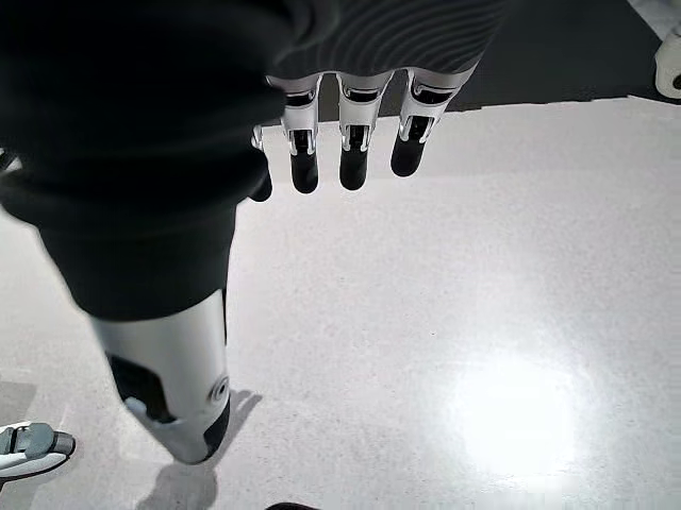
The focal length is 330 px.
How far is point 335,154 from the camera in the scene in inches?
33.59

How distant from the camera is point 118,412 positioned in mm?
619

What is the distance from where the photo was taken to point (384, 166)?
803 mm

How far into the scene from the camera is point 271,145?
918mm

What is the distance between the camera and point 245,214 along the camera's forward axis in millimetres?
816
